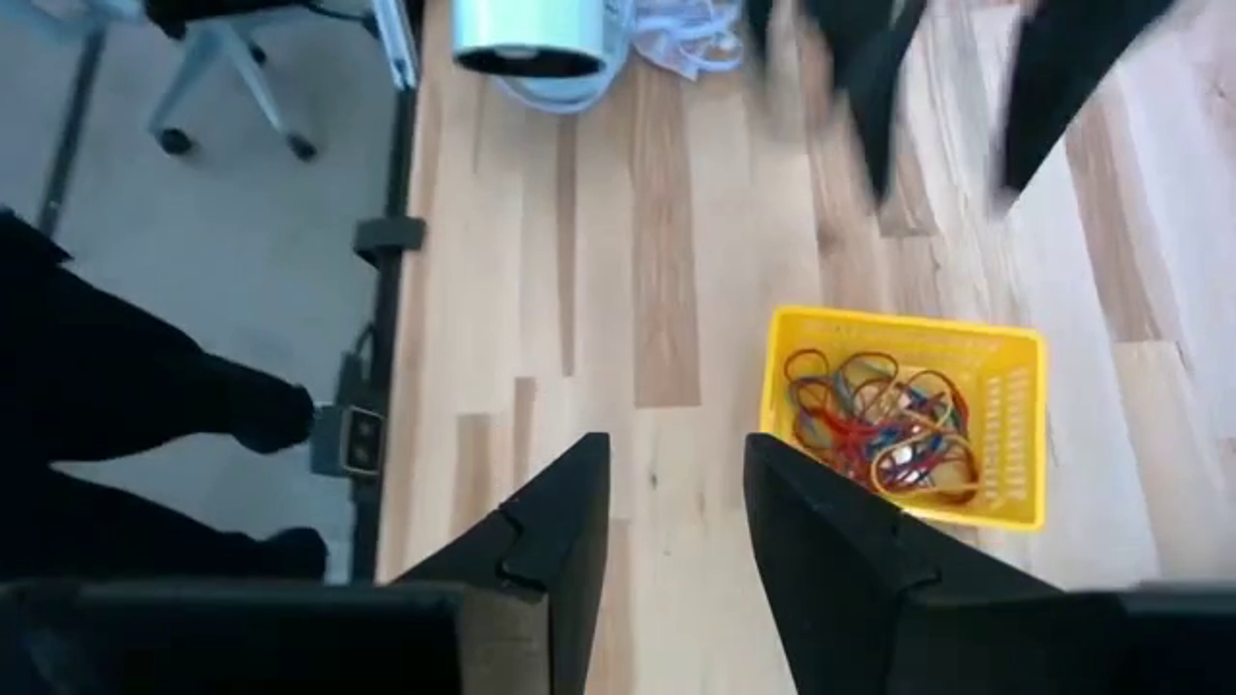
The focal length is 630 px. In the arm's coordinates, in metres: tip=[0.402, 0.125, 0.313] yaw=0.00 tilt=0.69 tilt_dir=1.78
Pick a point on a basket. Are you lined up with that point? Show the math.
Basket: pixel (1003, 435)
Spot straight below the gripper: (717, 528)
Offset right in the picture ≈ 0.171 m
Offset up in the picture ≈ 0.051 m
Picture right, in the arm's axes = (cos(yaw), sin(yaw)) = (cos(0.00), sin(0.00)) = (1.000, 0.000)
Picture up, in the arm's axes = (-sin(yaw), cos(yaw)) = (0.000, 1.000)
Move = offset right × picture right + offset up × picture up = 0.171 × (1.000, 0.000) + 0.051 × (0.000, 1.000) = (0.171, 0.051) m
Goal = tip + move = (0.402, 0.125) + (0.171, 0.051) = (0.573, 0.176) m
Distance to move = √(0.171² + 0.051²) = 0.178 m
Lined up (within 0.02 m)? 0.178 ≥ 0.02, so no
